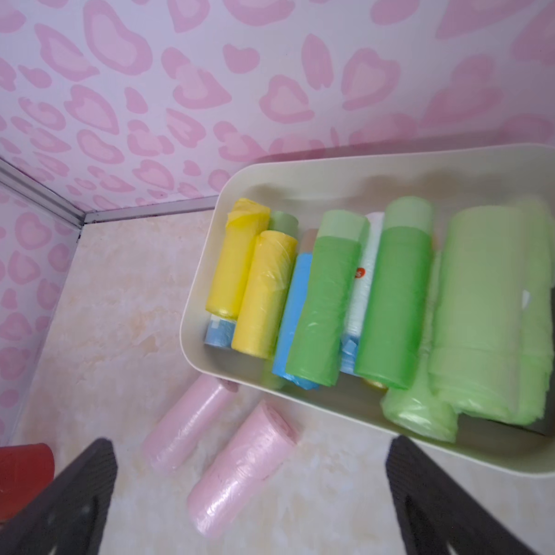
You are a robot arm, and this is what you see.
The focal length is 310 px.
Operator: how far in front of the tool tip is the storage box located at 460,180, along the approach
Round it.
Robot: 11 in
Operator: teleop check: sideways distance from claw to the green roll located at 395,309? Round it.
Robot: 5 in right
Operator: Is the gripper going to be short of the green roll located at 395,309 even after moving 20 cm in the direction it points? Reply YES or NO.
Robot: NO
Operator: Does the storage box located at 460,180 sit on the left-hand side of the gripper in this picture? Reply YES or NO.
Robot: NO
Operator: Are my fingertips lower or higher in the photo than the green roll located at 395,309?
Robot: lower
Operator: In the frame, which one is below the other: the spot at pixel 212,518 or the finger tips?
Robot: the spot at pixel 212,518
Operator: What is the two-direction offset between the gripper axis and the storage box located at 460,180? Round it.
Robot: 9 in right, 1 in up
